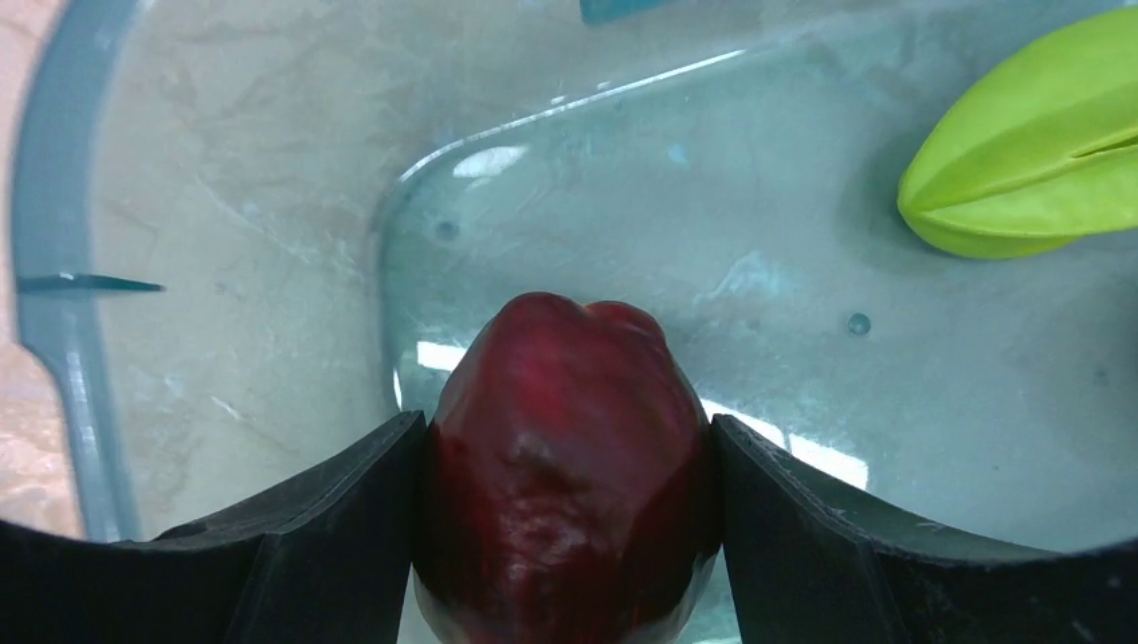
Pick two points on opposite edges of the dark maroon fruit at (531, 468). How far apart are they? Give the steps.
Real size ≈ 6.2 cm
Opposite edges: (426, 468), (717, 468)
Size in pixels = 717 - 426 = 291 px
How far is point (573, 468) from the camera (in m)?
0.108
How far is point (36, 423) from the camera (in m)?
0.186
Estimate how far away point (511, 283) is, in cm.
18.7
